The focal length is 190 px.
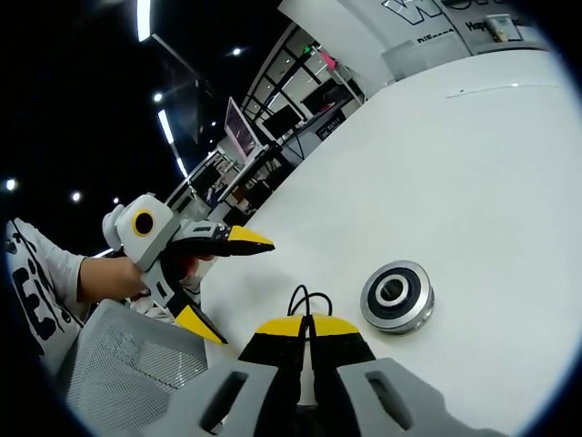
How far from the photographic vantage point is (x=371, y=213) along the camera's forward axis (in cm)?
18.1

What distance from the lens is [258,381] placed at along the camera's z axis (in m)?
0.045

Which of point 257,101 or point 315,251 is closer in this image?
point 315,251

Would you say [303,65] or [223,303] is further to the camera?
[303,65]

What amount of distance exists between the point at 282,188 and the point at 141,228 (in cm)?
39.6

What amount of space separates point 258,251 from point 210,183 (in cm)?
340.3

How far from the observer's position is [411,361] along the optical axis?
0.067 meters

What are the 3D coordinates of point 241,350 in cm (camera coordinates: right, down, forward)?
(-6.0, 13.0, 16.0)

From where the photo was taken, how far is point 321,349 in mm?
68

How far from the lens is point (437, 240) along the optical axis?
4.18 inches

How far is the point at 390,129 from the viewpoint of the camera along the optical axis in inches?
11.72

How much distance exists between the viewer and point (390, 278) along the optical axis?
0.097 meters

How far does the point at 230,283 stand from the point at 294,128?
8.414ft

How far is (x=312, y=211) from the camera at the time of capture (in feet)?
0.921

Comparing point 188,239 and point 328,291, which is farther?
point 188,239

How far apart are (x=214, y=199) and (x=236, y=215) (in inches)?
22.46

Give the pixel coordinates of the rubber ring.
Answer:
(304, 297)

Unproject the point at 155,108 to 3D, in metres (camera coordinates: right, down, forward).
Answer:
(-2.087, -1.663, 1.805)
